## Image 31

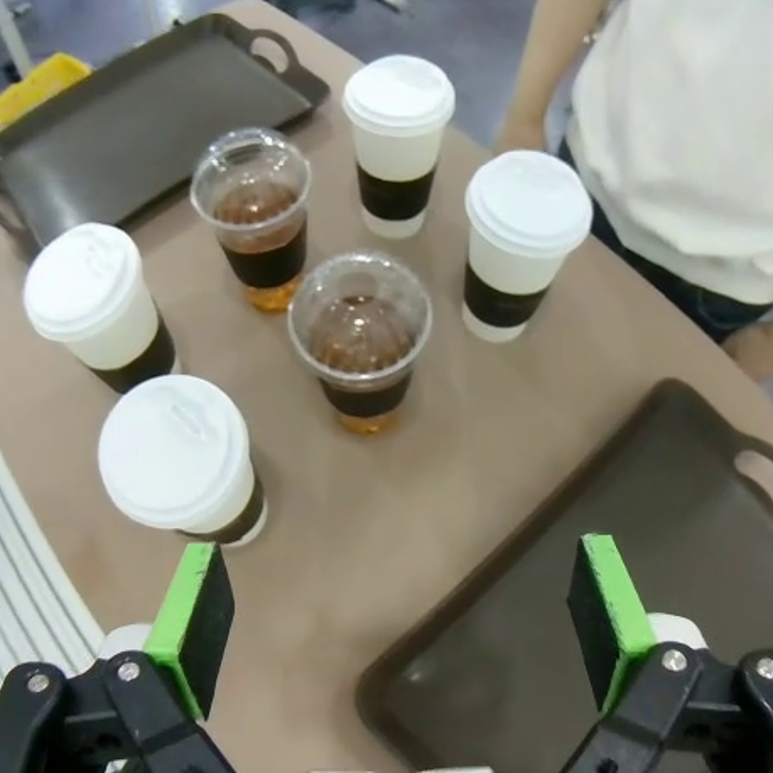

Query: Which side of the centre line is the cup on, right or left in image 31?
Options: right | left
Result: right
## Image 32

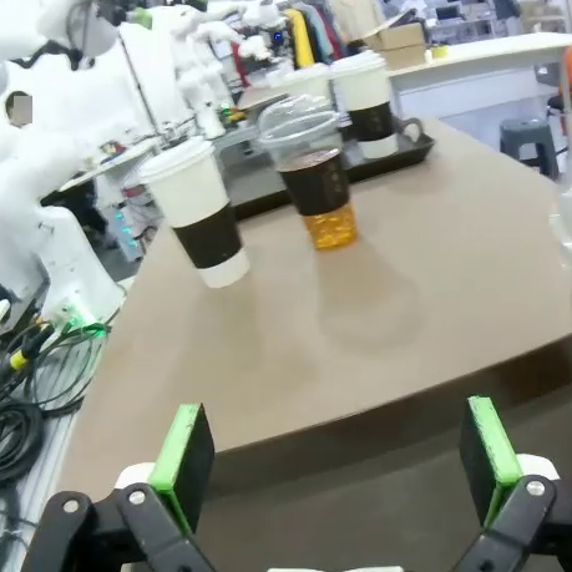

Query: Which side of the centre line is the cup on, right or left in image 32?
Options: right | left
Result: left
